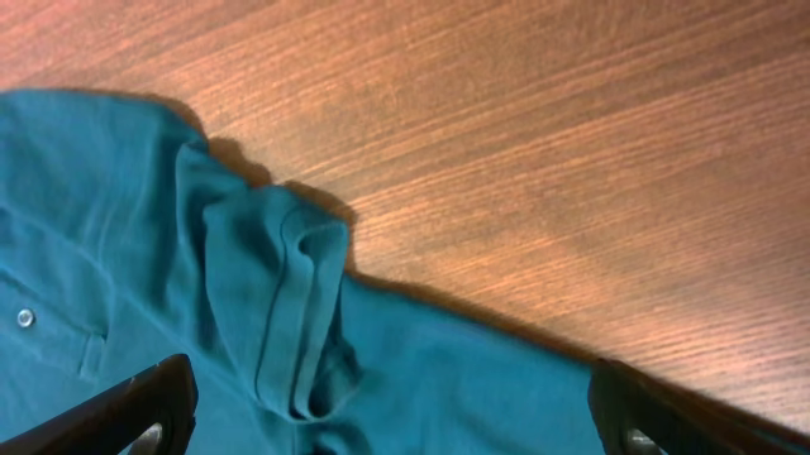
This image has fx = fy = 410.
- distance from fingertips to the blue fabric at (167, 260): 21 cm
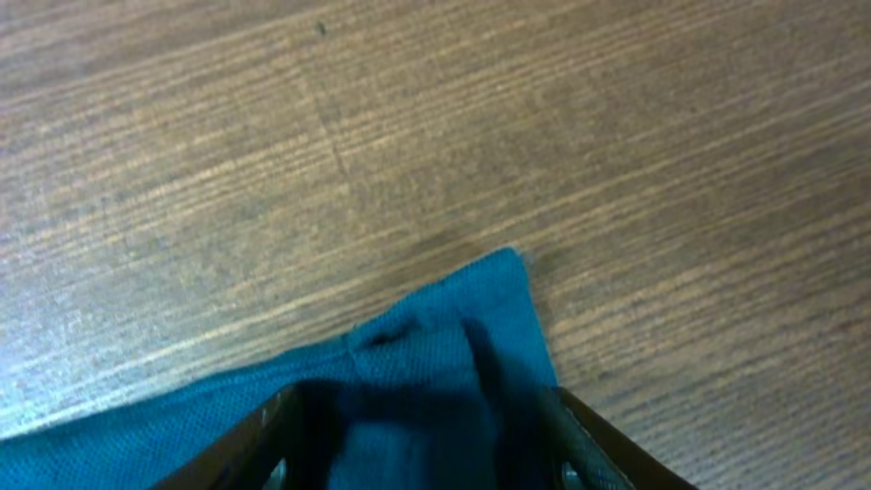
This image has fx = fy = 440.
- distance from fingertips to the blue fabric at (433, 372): 1 cm
